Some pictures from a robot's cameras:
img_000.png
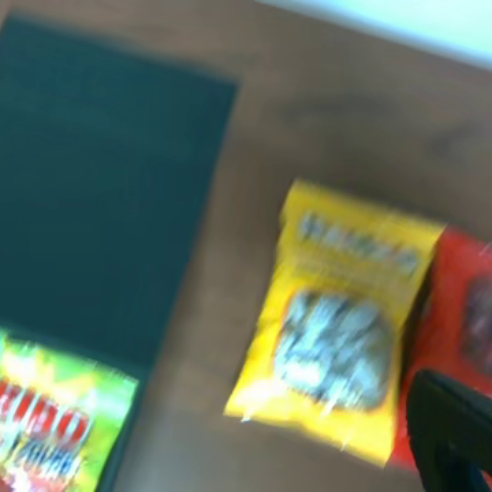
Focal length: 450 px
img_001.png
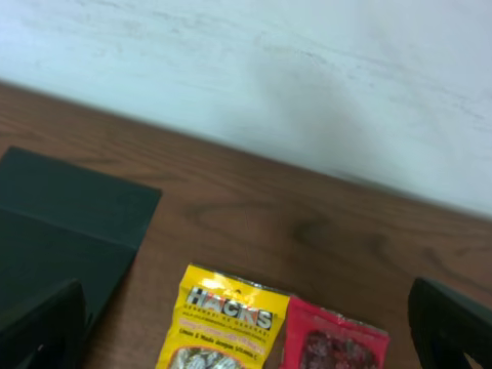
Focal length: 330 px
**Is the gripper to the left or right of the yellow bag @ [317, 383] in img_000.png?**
left

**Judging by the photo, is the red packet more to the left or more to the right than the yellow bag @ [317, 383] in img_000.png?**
right

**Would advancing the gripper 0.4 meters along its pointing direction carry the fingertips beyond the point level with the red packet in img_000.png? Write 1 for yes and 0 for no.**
1

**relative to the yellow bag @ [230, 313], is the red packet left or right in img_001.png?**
right

